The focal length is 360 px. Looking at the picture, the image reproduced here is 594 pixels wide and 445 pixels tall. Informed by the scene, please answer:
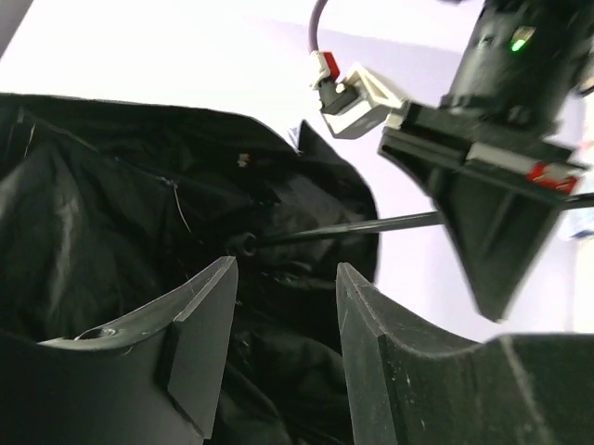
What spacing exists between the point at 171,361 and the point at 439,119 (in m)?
0.172

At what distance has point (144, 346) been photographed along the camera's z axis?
6.3 centimetres

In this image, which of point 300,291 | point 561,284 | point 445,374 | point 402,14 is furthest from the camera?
point 402,14

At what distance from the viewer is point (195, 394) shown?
0.298 feet

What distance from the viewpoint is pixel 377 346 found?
0.071 meters

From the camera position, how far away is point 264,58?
2.563 feet

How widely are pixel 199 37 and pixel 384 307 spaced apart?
33.96 inches

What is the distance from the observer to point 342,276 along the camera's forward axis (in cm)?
12.5

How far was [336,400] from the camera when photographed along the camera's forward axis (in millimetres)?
376

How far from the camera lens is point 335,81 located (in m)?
0.241

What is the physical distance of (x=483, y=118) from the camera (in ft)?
0.599

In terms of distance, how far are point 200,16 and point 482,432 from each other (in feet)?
3.109

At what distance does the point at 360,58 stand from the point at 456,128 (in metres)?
0.700

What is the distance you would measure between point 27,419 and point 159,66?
0.872 metres

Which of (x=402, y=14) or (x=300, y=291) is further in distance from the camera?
(x=402, y=14)

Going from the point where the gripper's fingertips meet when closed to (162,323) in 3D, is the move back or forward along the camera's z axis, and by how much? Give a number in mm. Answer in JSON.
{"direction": "back", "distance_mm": 67}

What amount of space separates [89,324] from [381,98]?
246 millimetres

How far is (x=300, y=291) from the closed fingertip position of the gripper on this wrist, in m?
0.255

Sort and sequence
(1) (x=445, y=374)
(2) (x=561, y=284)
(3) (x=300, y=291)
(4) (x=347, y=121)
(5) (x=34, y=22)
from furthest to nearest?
(5) (x=34, y=22) → (2) (x=561, y=284) → (3) (x=300, y=291) → (4) (x=347, y=121) → (1) (x=445, y=374)

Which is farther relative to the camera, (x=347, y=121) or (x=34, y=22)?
(x=34, y=22)

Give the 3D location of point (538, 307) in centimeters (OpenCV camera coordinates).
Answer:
(44.4, 14.9, 66.8)

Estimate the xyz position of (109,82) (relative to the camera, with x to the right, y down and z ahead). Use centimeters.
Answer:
(-40.9, -30.9, 77.3)

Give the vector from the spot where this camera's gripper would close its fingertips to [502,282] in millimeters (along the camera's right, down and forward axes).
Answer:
(122, 13, 55)

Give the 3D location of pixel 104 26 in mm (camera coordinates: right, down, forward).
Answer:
(-438, -450, 806)

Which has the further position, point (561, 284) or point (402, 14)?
point (402, 14)

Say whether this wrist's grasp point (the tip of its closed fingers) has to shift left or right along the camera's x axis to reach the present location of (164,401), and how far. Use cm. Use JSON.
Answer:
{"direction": "left", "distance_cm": 2.0}

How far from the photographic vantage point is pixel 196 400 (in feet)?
0.301
